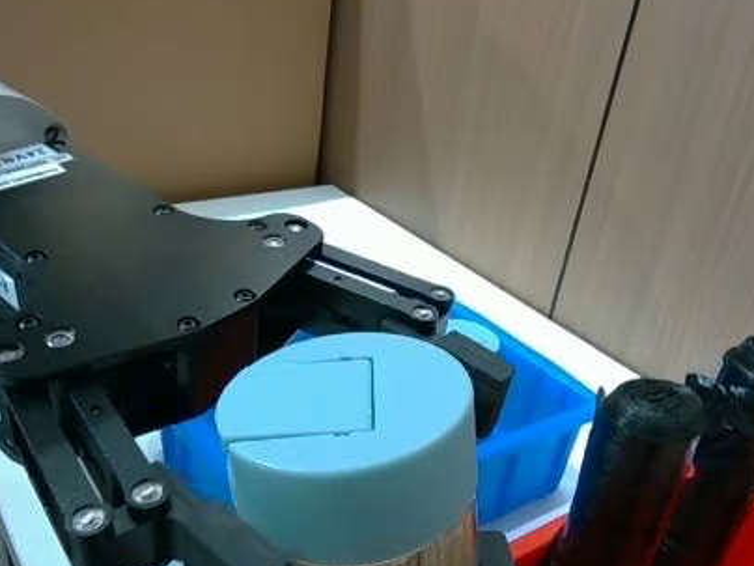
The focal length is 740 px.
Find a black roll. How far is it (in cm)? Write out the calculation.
Location: (648, 423)
Endpoints: (577, 488), (664, 521)
Size in pixels = √((664 − 577)² + (521 − 488)²) = 93 px
Real size ≈ 3.8 cm
Depth = focal length × real size / size in pixels = 740 × 3.8 / 93 = 30.2 cm
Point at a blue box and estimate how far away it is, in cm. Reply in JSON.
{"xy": [549, 404], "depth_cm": 48.3}
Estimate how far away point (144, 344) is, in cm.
14.7
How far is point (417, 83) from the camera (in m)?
0.769
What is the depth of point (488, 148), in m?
0.710
